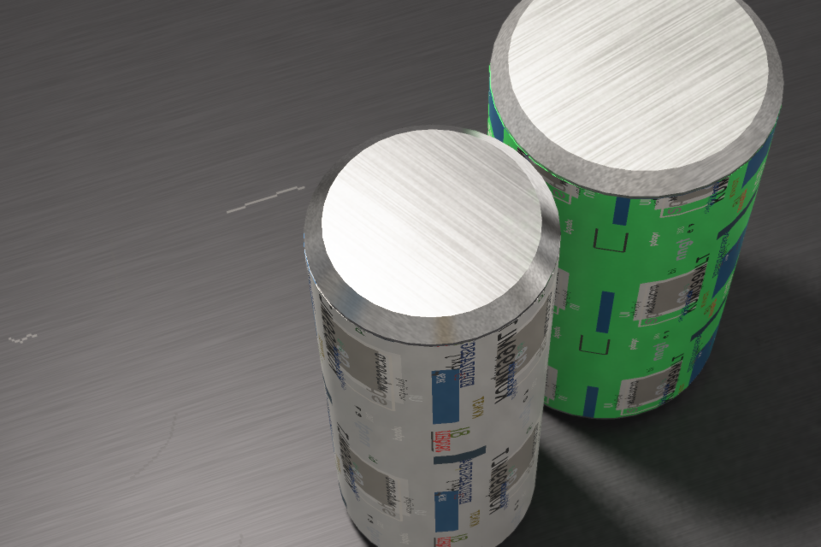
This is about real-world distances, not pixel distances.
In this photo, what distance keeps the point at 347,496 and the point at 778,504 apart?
0.116 metres

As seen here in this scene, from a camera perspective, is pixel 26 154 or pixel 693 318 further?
pixel 26 154

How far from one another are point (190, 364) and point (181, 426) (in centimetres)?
1.9

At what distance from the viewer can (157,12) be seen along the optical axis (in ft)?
1.802

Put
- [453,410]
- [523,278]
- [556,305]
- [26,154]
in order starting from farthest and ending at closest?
[26,154], [556,305], [453,410], [523,278]

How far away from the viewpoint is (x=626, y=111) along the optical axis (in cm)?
37.8

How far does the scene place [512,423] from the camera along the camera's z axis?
0.390m

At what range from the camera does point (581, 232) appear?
1.277ft

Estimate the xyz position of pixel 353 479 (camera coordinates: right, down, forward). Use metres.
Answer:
(-0.014, 0.051, 0.425)

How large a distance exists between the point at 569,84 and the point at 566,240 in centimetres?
3.7

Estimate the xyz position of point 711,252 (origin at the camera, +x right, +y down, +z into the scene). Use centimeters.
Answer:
(7.1, -0.5, 40.4)

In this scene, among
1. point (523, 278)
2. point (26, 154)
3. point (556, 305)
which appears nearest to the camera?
point (523, 278)

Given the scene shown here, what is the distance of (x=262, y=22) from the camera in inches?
21.51

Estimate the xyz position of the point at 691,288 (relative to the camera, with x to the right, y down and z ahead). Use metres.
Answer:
(0.068, 0.004, 0.415)

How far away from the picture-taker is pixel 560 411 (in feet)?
1.549

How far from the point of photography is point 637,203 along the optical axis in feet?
1.228

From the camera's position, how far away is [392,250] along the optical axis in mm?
348

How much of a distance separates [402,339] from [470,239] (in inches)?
0.99

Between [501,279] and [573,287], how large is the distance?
0.071 meters

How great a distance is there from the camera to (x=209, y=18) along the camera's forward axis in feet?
1.796

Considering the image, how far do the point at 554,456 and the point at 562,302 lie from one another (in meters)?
0.066

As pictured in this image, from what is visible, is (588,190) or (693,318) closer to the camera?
(588,190)

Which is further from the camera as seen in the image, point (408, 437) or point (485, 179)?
point (408, 437)
